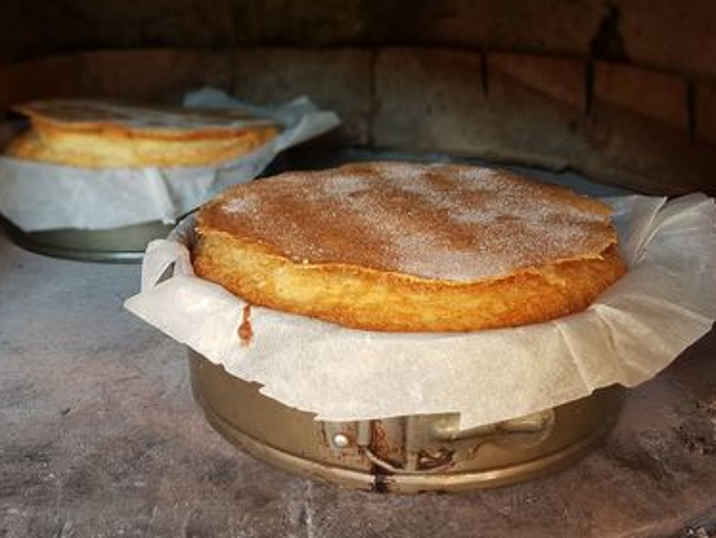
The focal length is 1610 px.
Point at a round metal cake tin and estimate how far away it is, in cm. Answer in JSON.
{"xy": [402, 439], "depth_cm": 91.7}
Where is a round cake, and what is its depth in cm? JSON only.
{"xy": [410, 247], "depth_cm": 97.4}
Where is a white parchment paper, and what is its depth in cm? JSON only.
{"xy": [464, 360], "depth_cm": 88.0}
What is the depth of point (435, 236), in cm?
99.3
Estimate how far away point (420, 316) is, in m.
0.92
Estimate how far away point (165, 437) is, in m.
1.03
